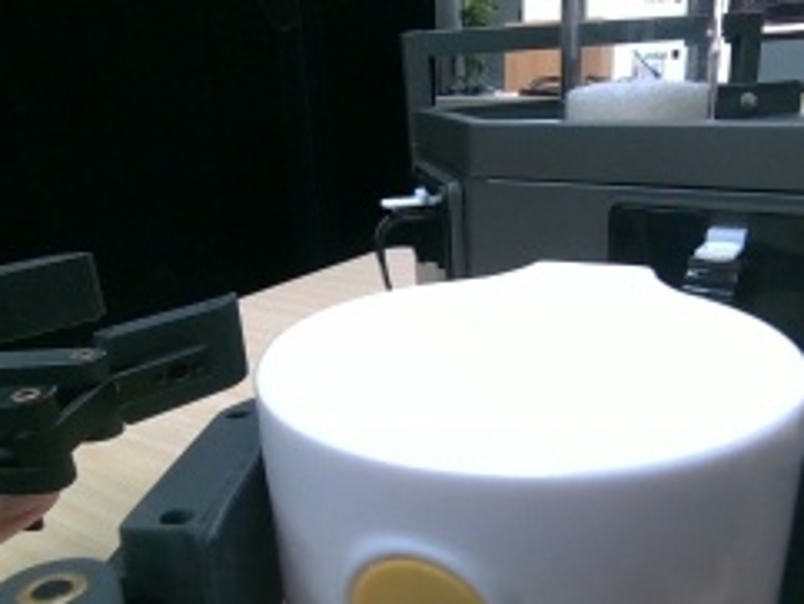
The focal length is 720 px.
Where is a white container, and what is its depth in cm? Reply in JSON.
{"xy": [529, 413], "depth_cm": 6.6}
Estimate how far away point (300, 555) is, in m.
0.074
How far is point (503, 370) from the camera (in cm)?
7.5
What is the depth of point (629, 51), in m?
0.273
